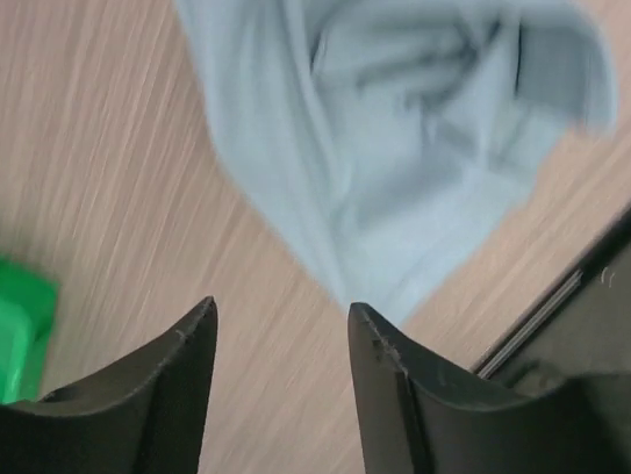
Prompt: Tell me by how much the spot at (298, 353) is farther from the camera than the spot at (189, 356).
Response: 29.5 cm

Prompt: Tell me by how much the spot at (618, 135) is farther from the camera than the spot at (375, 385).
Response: 19.1 cm

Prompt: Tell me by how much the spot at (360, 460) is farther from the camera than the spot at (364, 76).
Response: 14.8 cm

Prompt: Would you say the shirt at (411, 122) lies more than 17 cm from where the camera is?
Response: Yes

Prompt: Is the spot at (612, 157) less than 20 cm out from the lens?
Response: No

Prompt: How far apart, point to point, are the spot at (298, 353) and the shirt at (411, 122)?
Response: 21.4 cm

